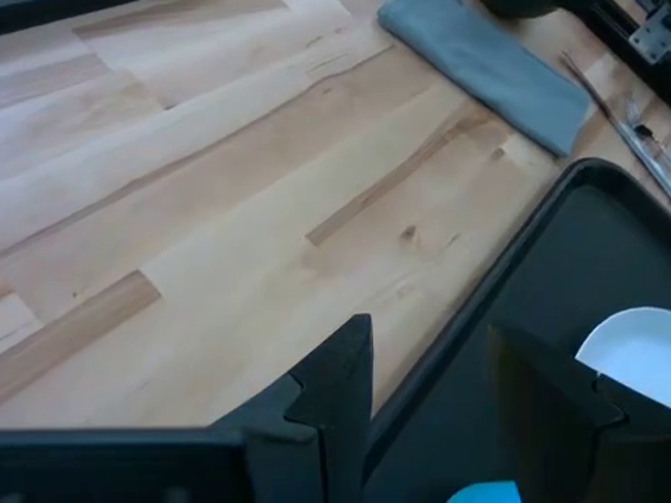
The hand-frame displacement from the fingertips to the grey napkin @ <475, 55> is 0.082 m to the right, 0.093 m up and 0.432 m forward.
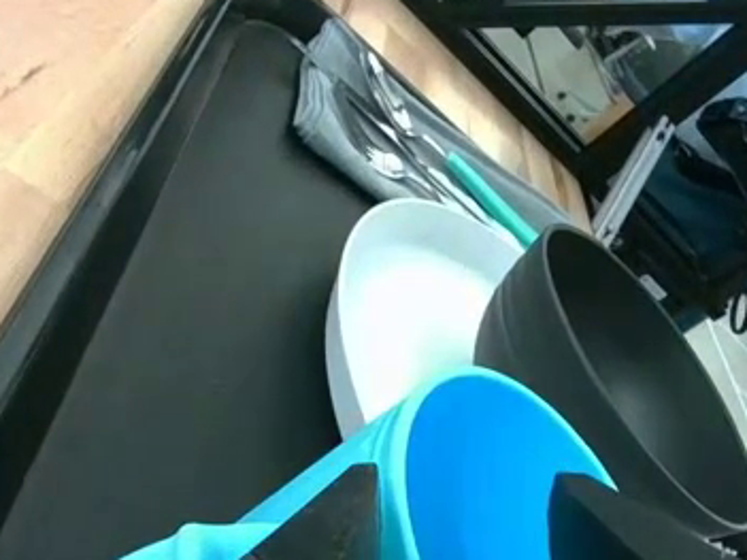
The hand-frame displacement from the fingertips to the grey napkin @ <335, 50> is 0.046 m to the left, 0.092 m up and 0.286 m forward.
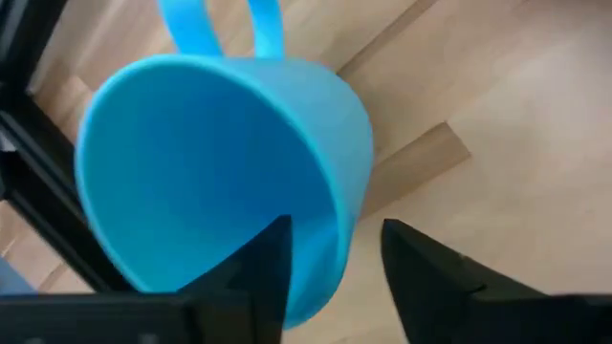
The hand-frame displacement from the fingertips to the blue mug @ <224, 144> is 0.050 m to the left, 0.019 m up and 0.046 m forward.
